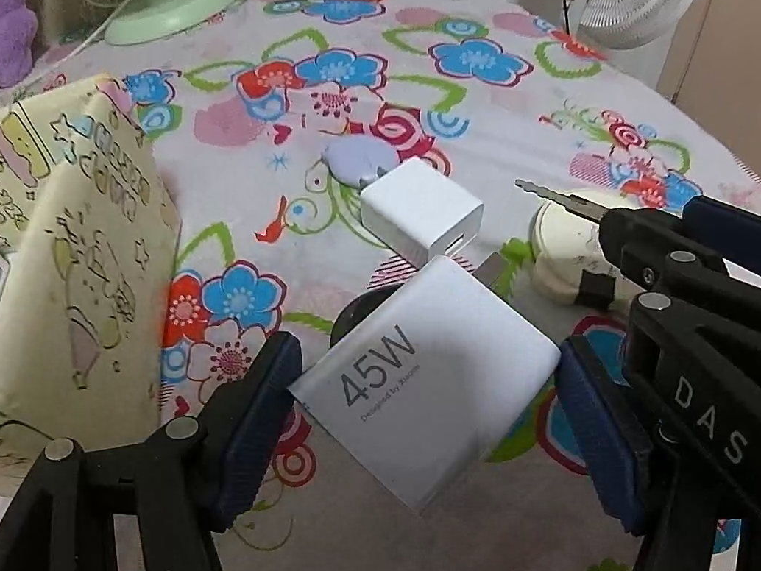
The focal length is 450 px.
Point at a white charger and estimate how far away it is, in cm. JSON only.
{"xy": [413, 209], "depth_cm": 20.5}
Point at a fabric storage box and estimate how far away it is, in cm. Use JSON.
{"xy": [54, 173], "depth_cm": 11.0}
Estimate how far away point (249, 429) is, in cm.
8.0
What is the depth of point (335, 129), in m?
0.280
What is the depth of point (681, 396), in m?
0.066
